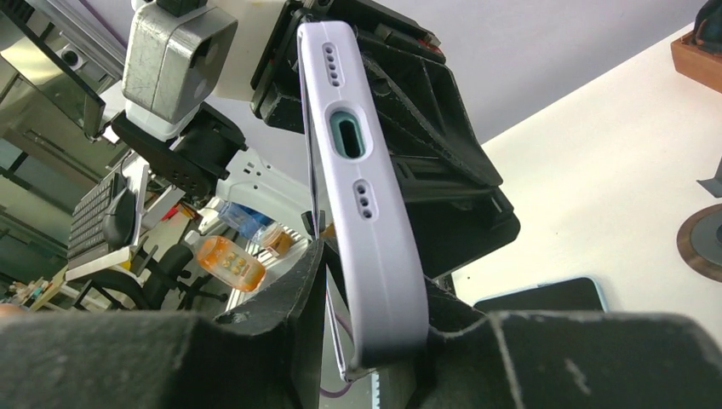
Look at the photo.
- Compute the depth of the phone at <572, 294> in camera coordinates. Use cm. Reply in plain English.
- Somewhere near 41.1cm.
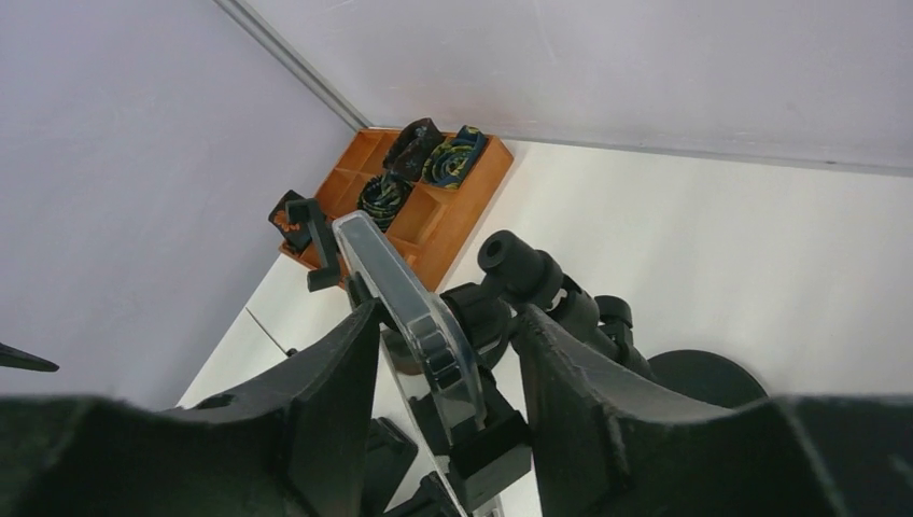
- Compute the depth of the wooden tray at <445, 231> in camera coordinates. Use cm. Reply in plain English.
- Somewhere near 57.0cm.
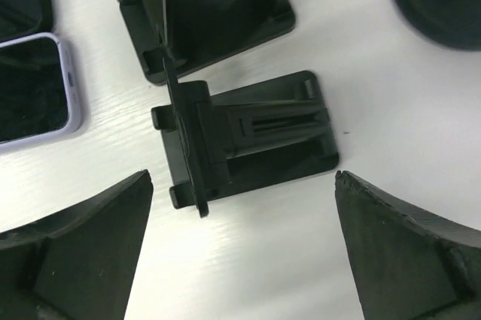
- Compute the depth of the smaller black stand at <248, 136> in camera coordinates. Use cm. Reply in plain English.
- Somewhere near 15.7cm.
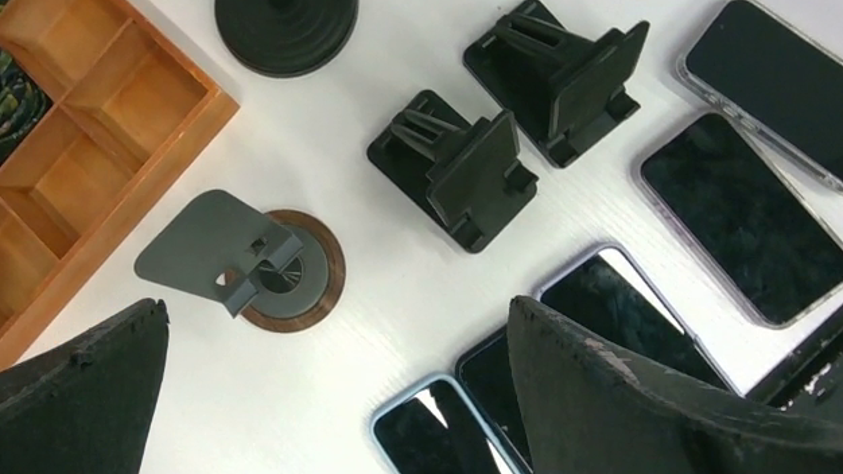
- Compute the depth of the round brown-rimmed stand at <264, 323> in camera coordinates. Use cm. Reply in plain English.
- Somewhere near 44.4cm.
